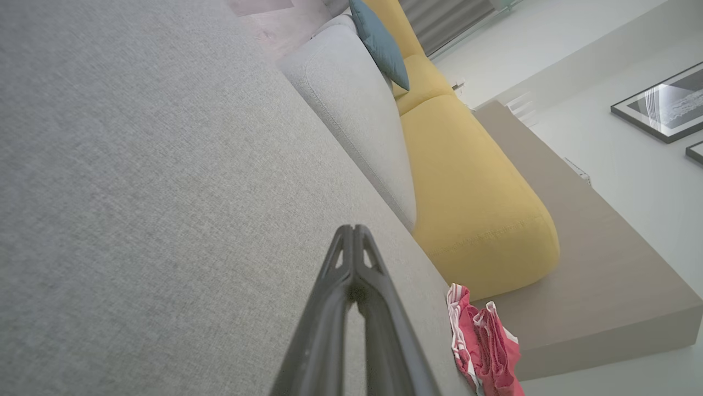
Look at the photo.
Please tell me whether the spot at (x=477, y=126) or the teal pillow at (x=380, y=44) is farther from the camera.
teal pillow at (x=380, y=44)
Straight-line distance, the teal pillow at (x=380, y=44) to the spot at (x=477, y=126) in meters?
0.77
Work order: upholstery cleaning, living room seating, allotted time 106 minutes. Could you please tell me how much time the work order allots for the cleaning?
The work order allots 106 minutes for the upholstery cleaning.
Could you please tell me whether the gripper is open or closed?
It appears closed.
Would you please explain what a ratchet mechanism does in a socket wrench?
It lets the handle turn the fastener in one direction while swinging back freely in the other.
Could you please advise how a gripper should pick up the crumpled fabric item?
Pinch a raised fold of the fabric gently and lift it slowly so that it doesn't snag or slip.
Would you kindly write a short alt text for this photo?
A tilted view past a gripper's fingers shows a grey and yellow sofa with a crumpled red and white cloth at its edge.
